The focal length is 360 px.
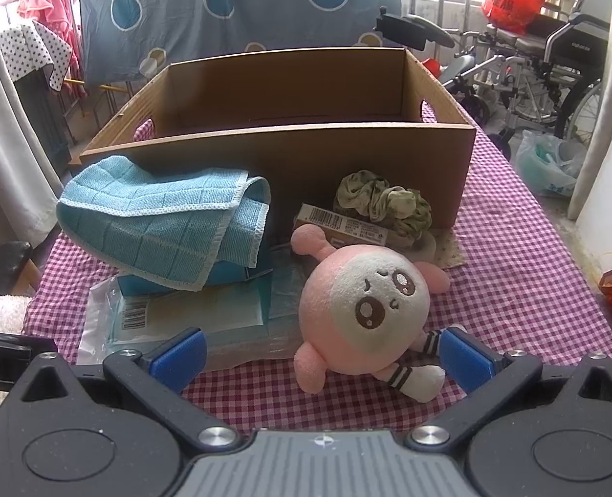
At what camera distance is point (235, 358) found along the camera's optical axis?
25.6cm

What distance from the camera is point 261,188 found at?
277 mm

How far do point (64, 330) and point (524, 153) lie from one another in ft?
4.499

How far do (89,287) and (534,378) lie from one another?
0.373 m

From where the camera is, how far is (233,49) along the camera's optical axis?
1.630 meters

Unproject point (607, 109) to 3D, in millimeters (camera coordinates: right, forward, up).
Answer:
(864, 726, 401)

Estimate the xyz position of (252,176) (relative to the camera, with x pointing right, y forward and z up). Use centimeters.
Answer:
(-4.6, 30.9, 6.2)

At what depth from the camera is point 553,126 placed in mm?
1062

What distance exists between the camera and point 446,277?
26.7 centimetres

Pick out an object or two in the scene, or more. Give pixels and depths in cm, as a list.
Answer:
- small tan carton [342, 224]: 28.0 cm
- pink plush toy [366, 307]: 21.7 cm
- pink checked cloth [513, 282]: 30.2 cm
- olive scrunchie [386, 199]: 26.5 cm
- open cardboard box [288, 150]: 29.4 cm
- folded blue towel [166, 224]: 22.5 cm

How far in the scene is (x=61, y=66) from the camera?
1225 millimetres

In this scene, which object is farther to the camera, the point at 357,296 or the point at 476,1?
the point at 476,1

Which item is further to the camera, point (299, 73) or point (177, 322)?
point (299, 73)

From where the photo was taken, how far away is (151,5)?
1438 mm

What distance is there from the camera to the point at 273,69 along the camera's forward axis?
49.3 cm

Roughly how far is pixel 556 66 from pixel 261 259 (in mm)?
1239

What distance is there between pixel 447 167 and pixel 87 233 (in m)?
0.293

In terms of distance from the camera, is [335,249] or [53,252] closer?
[335,249]
